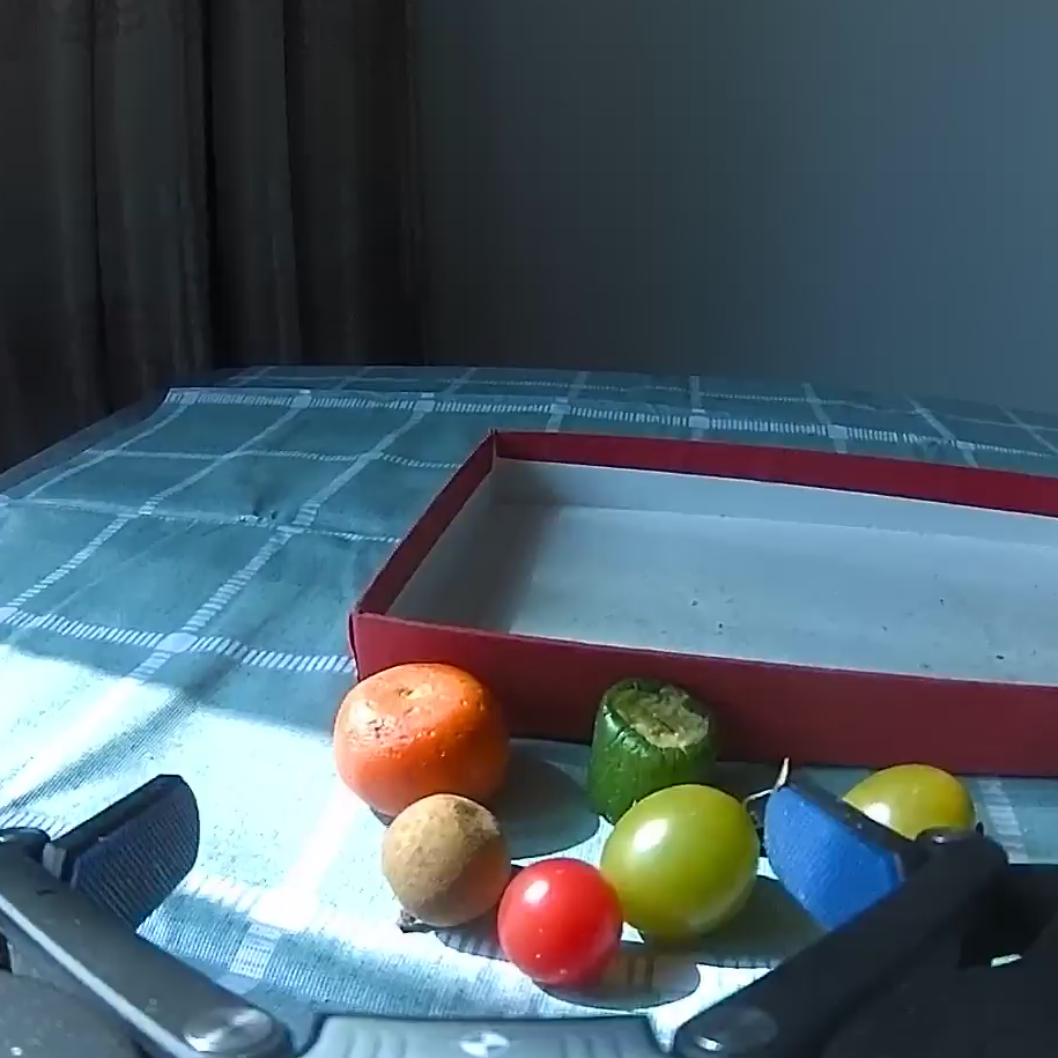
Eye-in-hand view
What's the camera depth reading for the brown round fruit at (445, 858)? approximately 17.6 centimeters
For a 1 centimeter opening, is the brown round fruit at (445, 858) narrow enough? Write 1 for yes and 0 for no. 0
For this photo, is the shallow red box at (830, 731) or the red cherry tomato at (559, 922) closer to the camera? the red cherry tomato
